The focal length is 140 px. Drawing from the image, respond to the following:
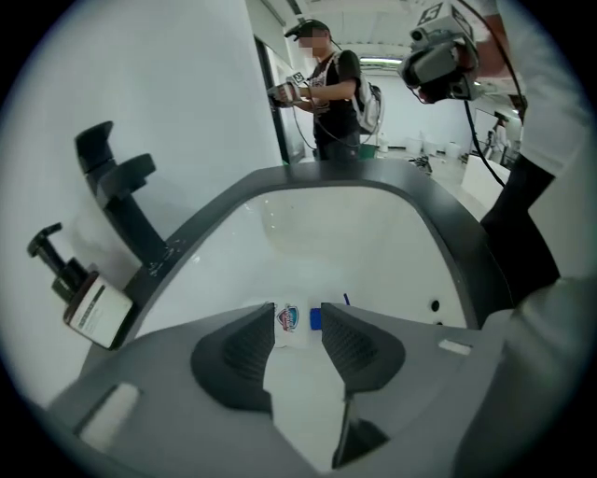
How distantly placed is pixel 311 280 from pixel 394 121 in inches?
136.87

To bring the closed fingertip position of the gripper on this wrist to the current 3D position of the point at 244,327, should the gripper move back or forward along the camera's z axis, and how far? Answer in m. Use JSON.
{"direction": "back", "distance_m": 0.045}

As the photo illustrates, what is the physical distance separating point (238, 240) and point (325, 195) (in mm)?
177

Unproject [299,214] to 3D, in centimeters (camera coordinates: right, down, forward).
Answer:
(0.1, -4.7, 27.8)

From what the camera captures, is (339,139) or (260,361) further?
(339,139)

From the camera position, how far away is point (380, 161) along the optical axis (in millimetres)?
304

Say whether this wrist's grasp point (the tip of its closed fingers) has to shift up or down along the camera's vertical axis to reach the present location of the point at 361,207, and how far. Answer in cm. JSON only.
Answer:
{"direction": "up", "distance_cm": 10.7}

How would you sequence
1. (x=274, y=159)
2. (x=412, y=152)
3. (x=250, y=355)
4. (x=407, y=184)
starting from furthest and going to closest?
(x=412, y=152) → (x=274, y=159) → (x=407, y=184) → (x=250, y=355)

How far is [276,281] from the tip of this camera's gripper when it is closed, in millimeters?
159

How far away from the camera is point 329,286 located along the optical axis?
0.802 ft

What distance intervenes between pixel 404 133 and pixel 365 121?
2699 millimetres

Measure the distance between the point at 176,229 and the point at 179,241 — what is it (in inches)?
2.38

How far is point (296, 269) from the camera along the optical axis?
0.28 m

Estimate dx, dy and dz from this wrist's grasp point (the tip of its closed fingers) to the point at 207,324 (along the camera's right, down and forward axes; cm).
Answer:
(-5.6, -0.8, -5.1)

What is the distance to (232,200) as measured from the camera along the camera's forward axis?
0.885 feet

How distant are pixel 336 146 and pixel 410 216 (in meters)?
0.71

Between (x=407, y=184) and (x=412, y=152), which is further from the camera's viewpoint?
(x=412, y=152)

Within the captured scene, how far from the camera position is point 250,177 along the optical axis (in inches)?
14.84

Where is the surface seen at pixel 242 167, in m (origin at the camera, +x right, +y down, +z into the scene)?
(-0.177, -0.220, 0.397)

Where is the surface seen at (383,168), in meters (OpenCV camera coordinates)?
(0.187, -0.154, 0.267)

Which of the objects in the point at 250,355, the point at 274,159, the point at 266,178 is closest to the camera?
the point at 250,355

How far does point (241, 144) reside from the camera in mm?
375

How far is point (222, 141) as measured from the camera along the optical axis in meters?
0.31

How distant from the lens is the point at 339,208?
0.826ft

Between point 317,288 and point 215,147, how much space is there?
0.41 m

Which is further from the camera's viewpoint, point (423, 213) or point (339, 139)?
point (339, 139)

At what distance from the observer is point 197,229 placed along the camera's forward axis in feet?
0.68
